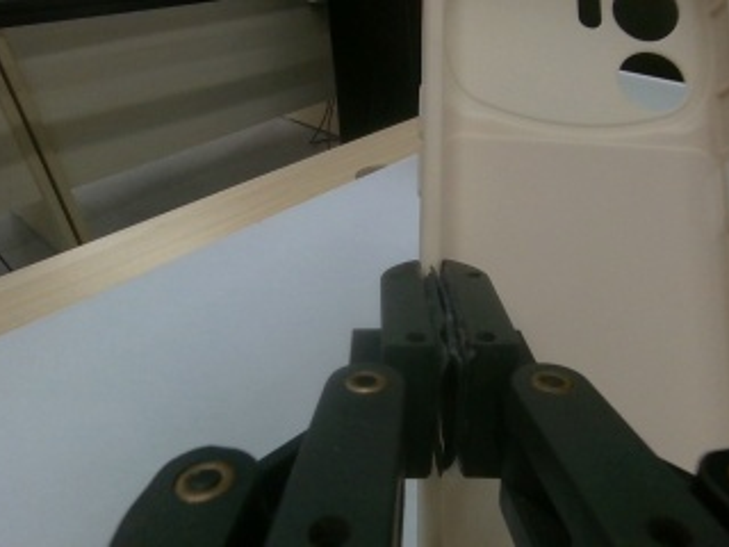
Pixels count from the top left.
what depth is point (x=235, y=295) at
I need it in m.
~0.318 m
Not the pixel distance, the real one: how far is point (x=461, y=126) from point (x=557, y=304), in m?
~0.045 m
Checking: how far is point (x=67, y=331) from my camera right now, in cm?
~29.4 cm
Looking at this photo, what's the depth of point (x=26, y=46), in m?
~1.136 m
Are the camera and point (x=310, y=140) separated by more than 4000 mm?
No
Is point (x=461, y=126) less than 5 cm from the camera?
No
